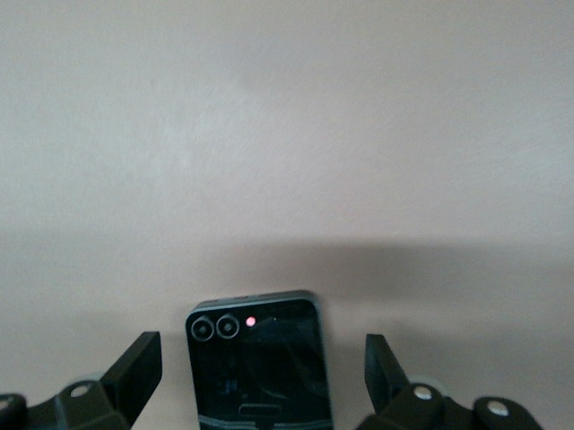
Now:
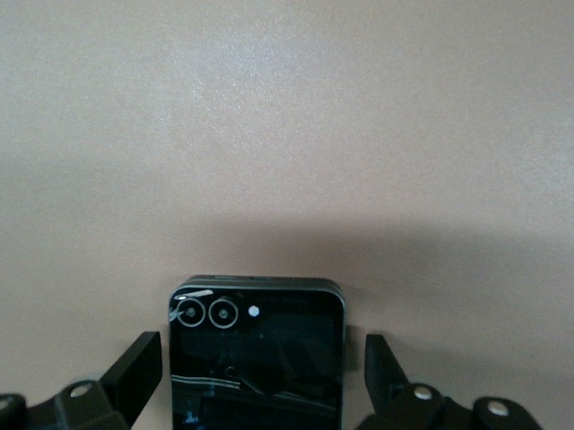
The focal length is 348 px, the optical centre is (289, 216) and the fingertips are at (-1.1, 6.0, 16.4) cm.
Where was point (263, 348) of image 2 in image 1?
[261, 350]
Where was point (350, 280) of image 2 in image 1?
[331, 287]
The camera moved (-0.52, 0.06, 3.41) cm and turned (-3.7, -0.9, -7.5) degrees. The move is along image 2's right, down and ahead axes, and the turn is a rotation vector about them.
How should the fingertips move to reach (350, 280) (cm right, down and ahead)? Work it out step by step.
In image 1: (331, 287)
Lens distortion: small
With the camera's turn undone = (331, 287) rotated by (3.7, 0.9, 7.5) degrees = (328, 269)
Parallax in x = 328 - 350 = -22 px
Pixels from centre = 328 - 289 = 39 px
Depth = (focal length * move right - pixels from centre * move ahead) / parallax = (348 * (-0.52) - 39 * 3.41) / (-22) = (-180.96 - 132.99) / (-22) = -313.95 / (-22) = 14.3 cm
Right of the camera = (x - centre x) * depth / focal length = (350 - 289) * 14.3 / 348 = 2.5 cm
Down from the camera = (y - centre y) * depth / focal length = (280 - 216) * 14.3 / 348 = 2.6 cm
Offset = (right, down, depth) - fingertips = (2.5, 2.6, 14.3) - (-1.1, 6.0, 16.4) = (3.6, -3.4, -2.1) cm
Is that point where the fingertips would close? no
